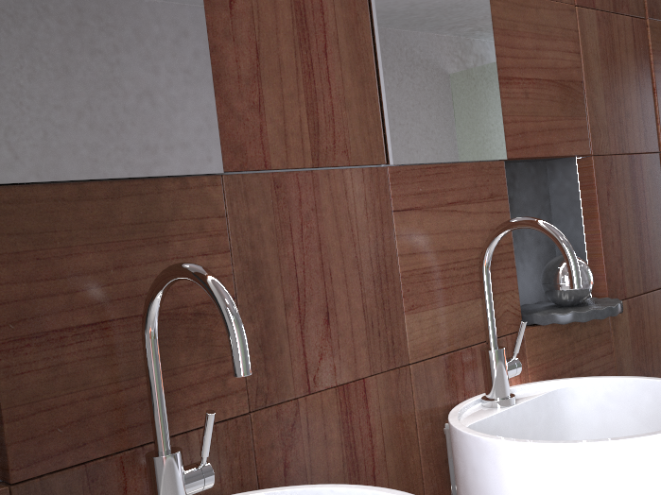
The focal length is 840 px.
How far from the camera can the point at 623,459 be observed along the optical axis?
1076 mm

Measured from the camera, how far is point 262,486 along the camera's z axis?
1.12 m

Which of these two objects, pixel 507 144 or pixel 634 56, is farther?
pixel 634 56

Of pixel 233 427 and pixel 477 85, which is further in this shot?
pixel 477 85

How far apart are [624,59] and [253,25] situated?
1053 millimetres

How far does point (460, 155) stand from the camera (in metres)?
1.44

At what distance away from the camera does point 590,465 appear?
1.08 m

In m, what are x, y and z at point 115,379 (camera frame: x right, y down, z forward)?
(-0.25, 0.15, 0.99)

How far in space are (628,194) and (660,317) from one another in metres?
0.31

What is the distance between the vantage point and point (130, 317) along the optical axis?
1.01m

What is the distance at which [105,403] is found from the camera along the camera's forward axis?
38.6 inches

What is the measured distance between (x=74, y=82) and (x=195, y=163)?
179 mm

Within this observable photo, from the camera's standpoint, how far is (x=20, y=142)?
36.5 inches

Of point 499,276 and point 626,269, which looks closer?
point 499,276

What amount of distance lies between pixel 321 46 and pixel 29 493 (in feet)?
2.35

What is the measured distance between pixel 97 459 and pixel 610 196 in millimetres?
1242

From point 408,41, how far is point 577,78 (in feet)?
1.74

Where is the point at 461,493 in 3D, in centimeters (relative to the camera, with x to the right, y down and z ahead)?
(20, 37, 125)

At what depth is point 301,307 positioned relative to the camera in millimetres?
1185

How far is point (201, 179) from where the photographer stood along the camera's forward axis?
1087 millimetres

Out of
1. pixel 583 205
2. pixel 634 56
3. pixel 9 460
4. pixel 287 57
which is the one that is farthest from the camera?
pixel 634 56

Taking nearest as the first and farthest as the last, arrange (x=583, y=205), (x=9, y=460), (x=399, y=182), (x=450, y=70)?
(x=9, y=460), (x=399, y=182), (x=450, y=70), (x=583, y=205)

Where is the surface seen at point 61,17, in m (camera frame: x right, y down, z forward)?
(-0.30, -0.26, 0.97)
